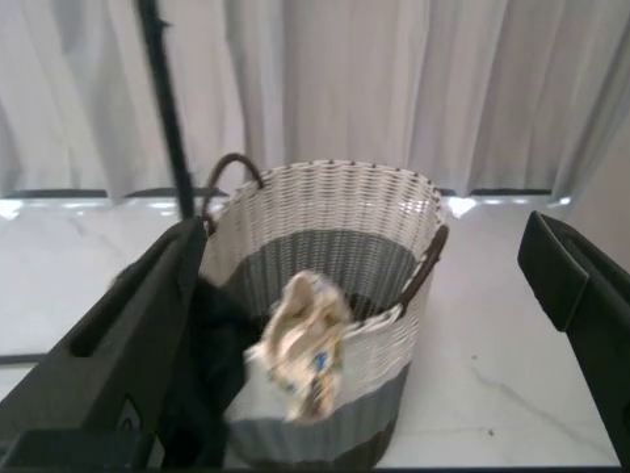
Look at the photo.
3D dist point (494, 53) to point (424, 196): 2.5 ft
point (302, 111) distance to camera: 4.4 ft
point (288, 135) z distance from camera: 4.4 ft
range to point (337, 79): 4.3 ft
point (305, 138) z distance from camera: 4.6 ft
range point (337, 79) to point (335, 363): 3.6 ft
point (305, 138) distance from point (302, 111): 0.3 ft
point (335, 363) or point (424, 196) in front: point (335, 363)
